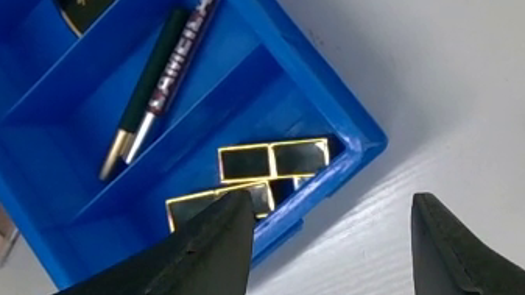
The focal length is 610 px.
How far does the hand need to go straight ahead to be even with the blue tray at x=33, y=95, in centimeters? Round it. About 18 cm, forward only.
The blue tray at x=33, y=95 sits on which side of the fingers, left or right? Left for the blue tray at x=33, y=95.
